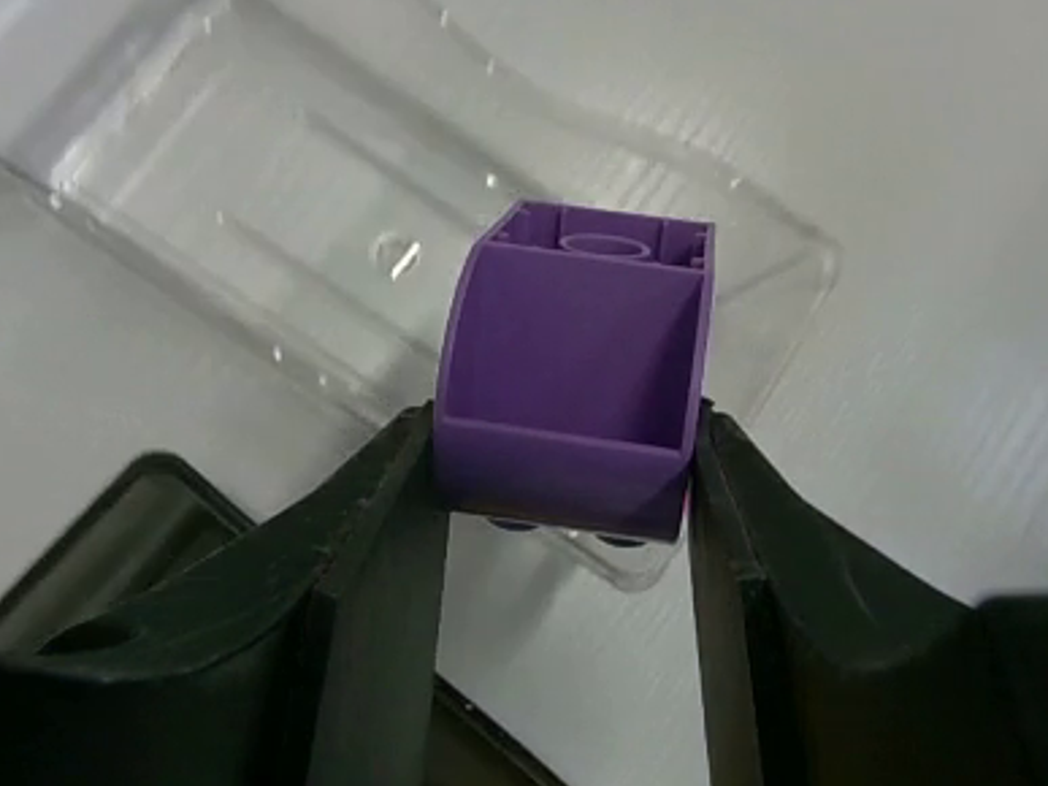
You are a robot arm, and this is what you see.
The purple brick sits 13.4 cm from the camera.
The physical width of the purple brick comes out to 3.3 cm.
